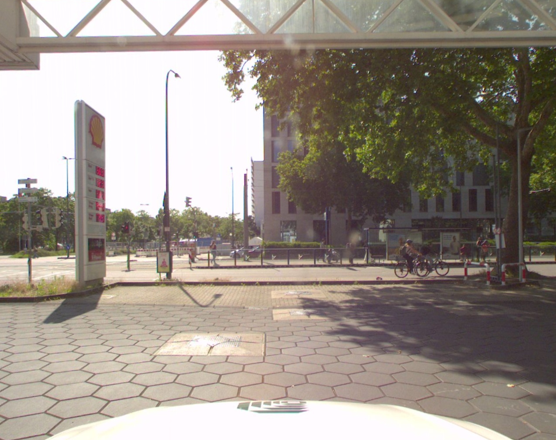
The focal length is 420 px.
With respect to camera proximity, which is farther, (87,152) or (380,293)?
(87,152)

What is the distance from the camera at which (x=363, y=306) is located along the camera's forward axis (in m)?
10.5

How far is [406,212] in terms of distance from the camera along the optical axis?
65277 millimetres

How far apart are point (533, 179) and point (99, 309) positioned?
2105 inches

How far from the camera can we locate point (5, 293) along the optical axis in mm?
12844

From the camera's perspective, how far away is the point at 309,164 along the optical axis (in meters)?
48.2

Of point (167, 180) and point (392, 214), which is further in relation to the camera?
point (392, 214)

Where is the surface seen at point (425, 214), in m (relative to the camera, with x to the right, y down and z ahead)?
(22.34, -0.67, 65.18)

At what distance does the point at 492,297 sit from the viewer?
11417 mm

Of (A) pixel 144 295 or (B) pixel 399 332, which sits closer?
(B) pixel 399 332

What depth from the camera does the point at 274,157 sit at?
65.9 meters

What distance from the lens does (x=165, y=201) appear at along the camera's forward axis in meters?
18.4

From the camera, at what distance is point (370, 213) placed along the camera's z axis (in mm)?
54431

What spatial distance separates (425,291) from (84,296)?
9850mm

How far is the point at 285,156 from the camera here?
179ft

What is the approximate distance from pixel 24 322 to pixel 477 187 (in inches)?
2657

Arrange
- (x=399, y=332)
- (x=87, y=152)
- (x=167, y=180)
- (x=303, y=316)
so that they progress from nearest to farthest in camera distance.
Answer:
(x=399, y=332) < (x=303, y=316) < (x=87, y=152) < (x=167, y=180)

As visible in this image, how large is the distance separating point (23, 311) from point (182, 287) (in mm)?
5436

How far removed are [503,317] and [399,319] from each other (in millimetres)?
2099

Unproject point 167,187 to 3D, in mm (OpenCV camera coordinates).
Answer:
(-4846, -1382, 18428)

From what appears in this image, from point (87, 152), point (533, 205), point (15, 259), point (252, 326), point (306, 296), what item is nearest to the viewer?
point (252, 326)

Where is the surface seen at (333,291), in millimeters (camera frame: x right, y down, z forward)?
(1682, 2177, 13041)

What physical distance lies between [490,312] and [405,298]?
104 inches
